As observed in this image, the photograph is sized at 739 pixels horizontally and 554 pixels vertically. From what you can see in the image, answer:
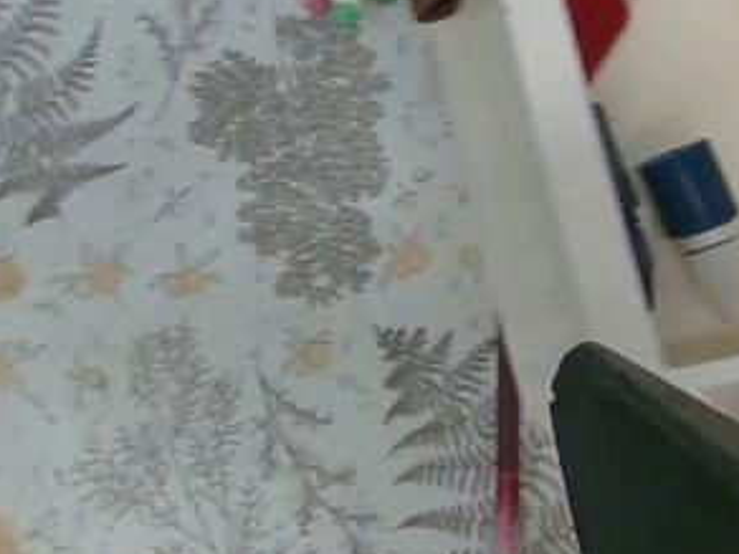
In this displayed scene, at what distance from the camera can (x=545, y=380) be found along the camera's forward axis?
0.292m

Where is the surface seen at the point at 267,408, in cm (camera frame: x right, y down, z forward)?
(-4.4, 5.5, 45.9)

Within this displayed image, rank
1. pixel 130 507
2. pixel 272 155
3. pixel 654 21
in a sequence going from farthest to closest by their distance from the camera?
pixel 272 155 → pixel 130 507 → pixel 654 21

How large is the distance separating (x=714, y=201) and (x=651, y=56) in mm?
52

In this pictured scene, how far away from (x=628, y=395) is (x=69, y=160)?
380mm

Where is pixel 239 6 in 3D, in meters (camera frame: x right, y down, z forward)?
(-0.059, -0.122, 0.484)

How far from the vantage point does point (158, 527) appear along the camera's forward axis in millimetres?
445

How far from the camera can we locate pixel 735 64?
1.080ft

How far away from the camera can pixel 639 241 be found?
0.296 meters

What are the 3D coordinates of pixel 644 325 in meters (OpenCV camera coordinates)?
(0.060, 0.010, 0.248)

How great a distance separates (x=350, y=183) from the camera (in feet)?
1.571

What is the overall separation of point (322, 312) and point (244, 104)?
9.8cm

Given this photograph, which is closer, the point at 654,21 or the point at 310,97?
the point at 654,21

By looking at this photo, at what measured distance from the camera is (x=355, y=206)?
18.79 inches

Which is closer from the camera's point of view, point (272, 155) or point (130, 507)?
point (130, 507)

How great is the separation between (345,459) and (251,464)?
0.039 meters

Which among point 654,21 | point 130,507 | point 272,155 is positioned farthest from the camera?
point 272,155

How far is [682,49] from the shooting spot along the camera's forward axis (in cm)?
32.8

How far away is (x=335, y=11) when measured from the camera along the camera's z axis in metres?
0.486

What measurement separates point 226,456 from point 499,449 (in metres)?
0.113

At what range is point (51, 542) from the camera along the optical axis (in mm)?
438

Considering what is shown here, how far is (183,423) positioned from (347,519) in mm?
79
